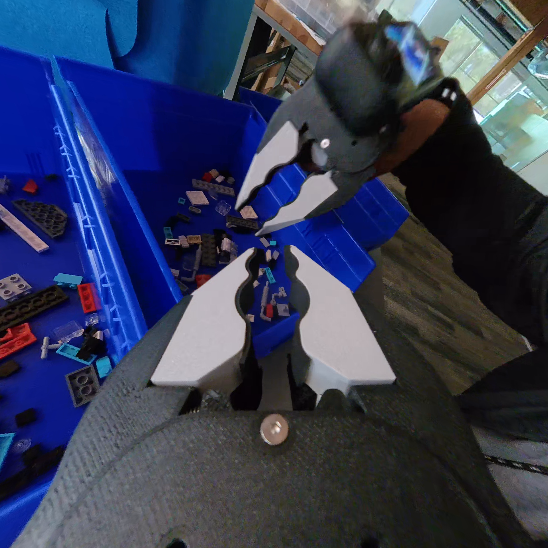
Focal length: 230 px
In camera coordinates, the blue plastic bin at pixel 189,124 has a depth of 29cm.
Measured from the camera, the spot at 482,473 is 5cm away.
Judging by eye, the spot at 469,321 is 234cm from the camera.
The range from the camera to the spot at 486,80 is 464cm.
The spot at 229,405 is at a depth of 6cm.
Judging by eye, the spot at 517,169 is 389cm from the camera.
